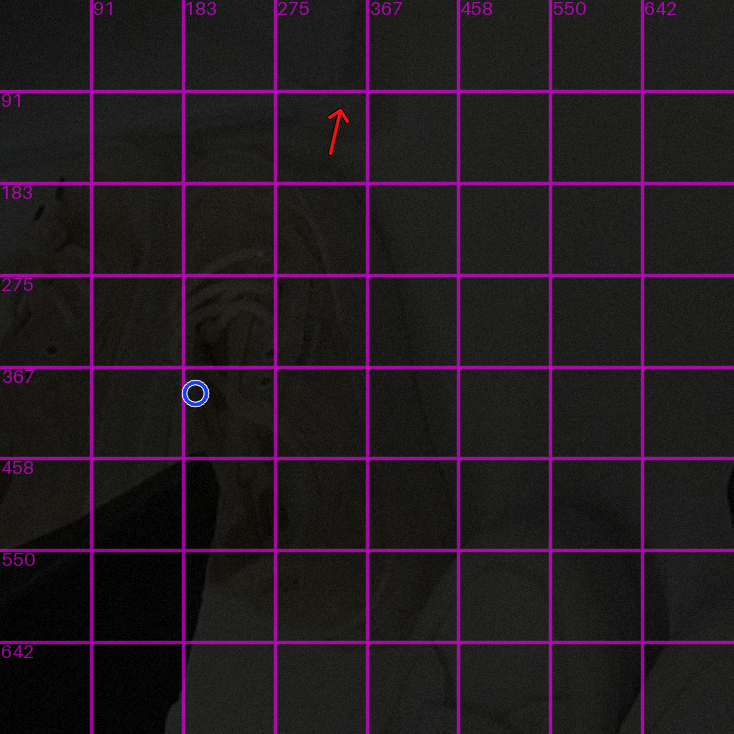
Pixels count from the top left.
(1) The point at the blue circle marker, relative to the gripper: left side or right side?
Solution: left
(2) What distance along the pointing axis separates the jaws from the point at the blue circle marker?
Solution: about 5 inches
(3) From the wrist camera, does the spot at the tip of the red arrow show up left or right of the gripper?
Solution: left
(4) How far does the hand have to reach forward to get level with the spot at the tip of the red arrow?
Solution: about 11 inches
